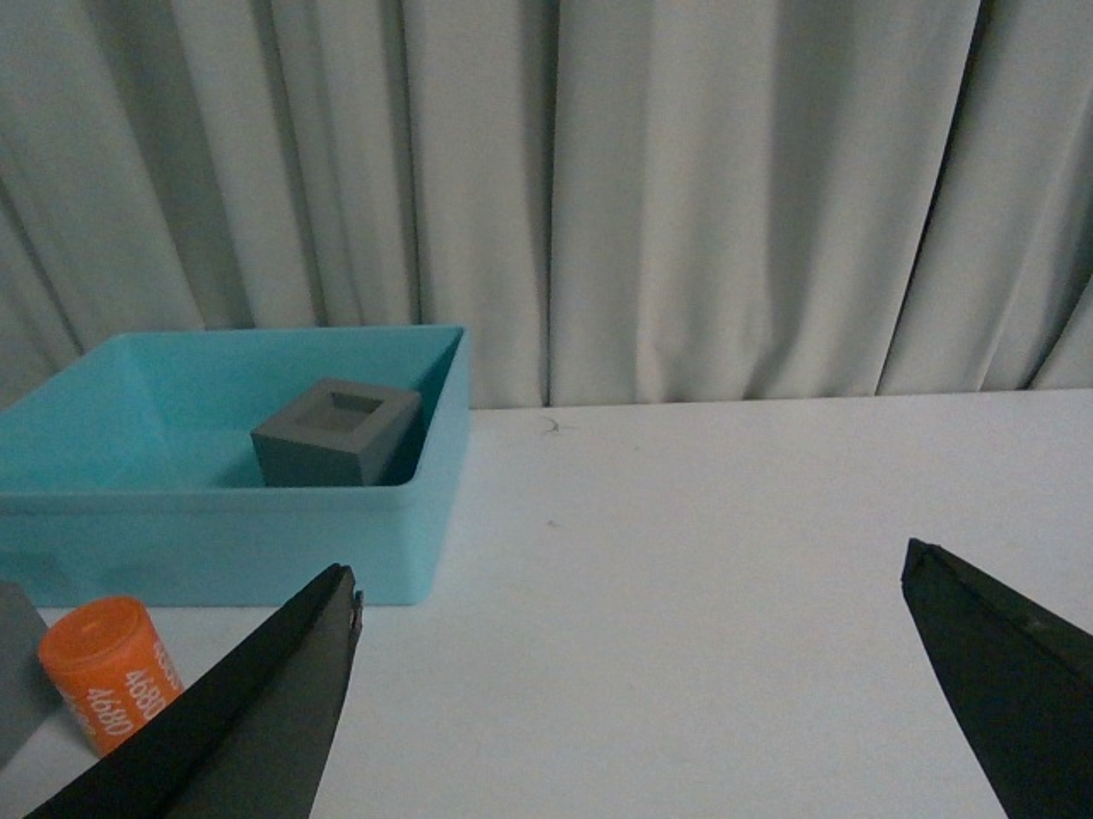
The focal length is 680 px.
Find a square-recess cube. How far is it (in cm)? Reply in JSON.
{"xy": [339, 430], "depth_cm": 49.7}
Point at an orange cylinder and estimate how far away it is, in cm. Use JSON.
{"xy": [110, 674], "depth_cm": 32.3}
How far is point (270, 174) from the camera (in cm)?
54.2
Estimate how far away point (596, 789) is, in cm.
34.4
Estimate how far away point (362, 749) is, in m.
0.365
